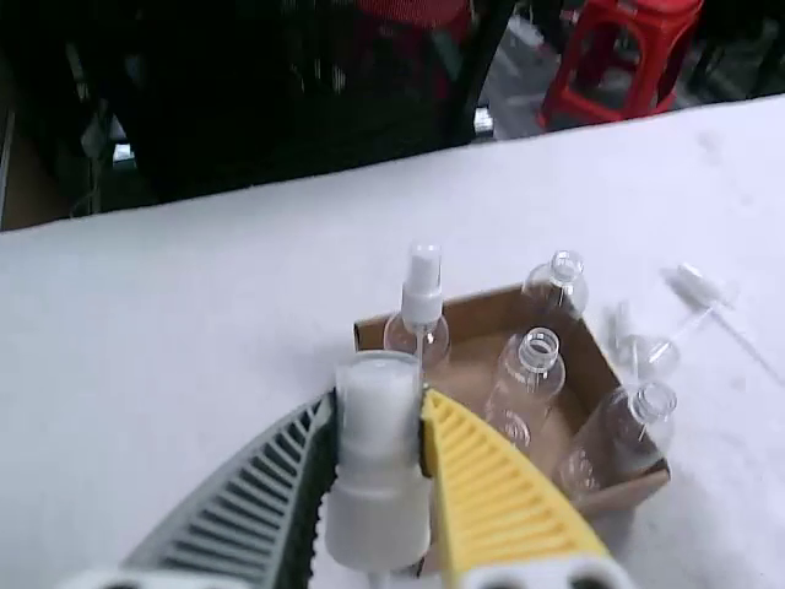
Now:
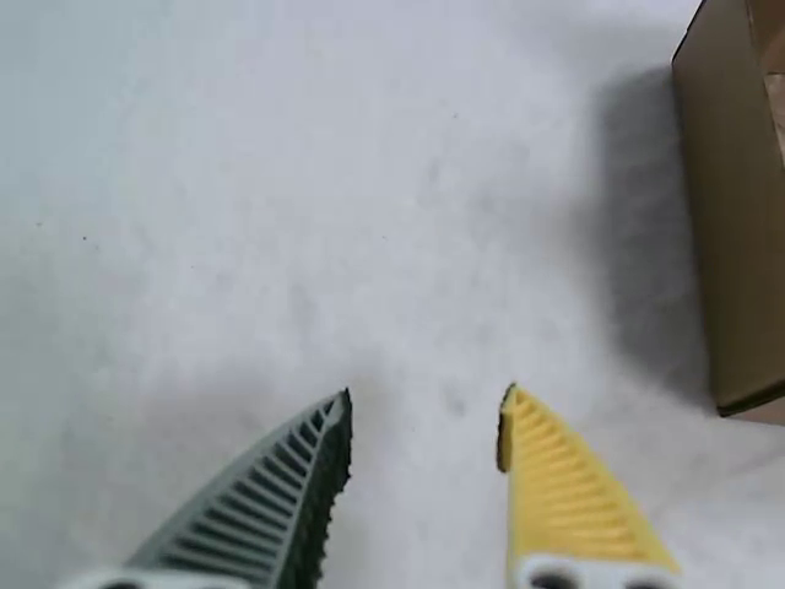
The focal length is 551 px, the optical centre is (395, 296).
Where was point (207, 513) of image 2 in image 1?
on the gripper
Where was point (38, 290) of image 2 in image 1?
out of view
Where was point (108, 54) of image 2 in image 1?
[38, 447]
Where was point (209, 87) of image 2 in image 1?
[113, 448]
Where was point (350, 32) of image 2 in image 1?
[191, 382]
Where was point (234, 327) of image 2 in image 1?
out of view
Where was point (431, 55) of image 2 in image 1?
[243, 382]
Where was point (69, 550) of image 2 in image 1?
out of view
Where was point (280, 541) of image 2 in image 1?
on the gripper
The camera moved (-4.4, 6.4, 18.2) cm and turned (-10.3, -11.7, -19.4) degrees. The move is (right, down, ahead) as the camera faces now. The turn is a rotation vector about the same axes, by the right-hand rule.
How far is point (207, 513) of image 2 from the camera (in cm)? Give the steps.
Same point in image 1: it moves with the camera, so can't triangulate
Depth ≈ 8.9 cm
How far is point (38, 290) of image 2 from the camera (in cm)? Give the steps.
Same point in image 1: out of view, so can't triangulate
Depth ≈ 19.8 cm
